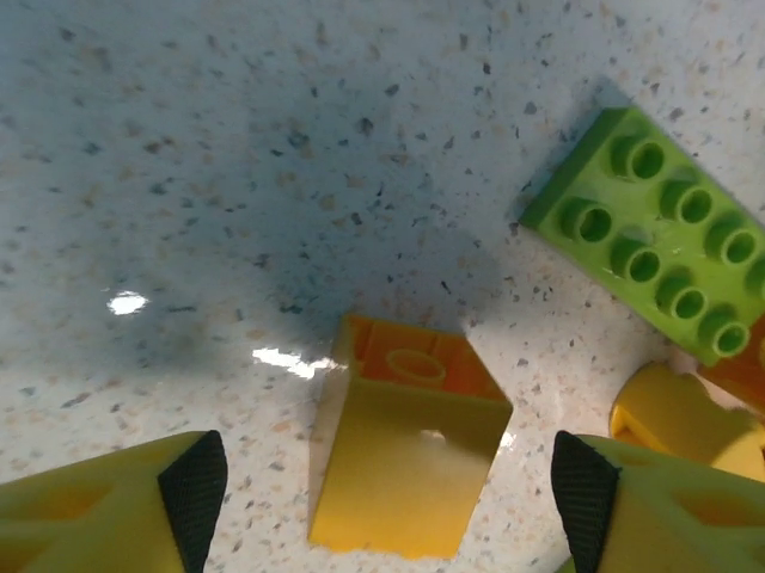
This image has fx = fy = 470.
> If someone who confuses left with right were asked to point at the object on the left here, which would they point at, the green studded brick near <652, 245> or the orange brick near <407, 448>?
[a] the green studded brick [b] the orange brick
a
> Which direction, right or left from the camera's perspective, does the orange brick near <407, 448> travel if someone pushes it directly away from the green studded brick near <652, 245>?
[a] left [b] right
a
